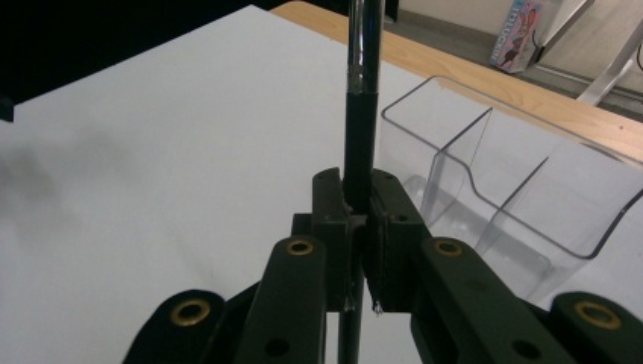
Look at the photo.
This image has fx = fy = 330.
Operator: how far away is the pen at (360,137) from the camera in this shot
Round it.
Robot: Approximately 0.09 m
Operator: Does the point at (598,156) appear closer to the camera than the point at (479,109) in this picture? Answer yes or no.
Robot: Yes
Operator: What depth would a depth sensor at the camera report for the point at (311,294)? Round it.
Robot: Approximately 0.06 m
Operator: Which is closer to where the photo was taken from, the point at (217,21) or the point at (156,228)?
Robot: The point at (156,228)
